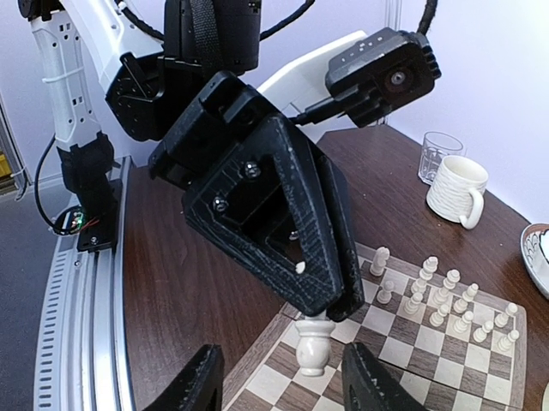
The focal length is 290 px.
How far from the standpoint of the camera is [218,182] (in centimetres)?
12.6

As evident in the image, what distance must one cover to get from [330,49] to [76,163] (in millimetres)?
383

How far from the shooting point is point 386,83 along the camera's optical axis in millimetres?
123

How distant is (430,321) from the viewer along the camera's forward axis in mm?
270

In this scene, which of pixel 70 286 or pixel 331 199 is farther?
pixel 70 286

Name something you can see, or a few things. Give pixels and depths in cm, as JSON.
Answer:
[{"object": "board", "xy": [385, 351], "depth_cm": 24.8}, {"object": "placed chessmen", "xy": [437, 295], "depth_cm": 28.7}]

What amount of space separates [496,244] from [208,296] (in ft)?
1.506

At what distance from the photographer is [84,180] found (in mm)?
368

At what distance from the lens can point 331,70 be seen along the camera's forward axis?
12.7 cm

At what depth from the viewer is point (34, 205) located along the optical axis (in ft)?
1.547

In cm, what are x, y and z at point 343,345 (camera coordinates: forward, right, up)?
(25.6, 6.3, -13.9)

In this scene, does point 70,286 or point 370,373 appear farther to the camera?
point 70,286

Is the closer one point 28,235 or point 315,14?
point 28,235

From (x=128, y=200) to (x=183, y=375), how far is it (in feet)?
1.623

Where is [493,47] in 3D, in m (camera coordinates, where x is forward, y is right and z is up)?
(0.437, 0.455, 0.330)

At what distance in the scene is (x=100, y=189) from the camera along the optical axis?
1.350ft

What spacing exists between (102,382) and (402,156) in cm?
69.4

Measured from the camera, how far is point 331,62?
0.130m
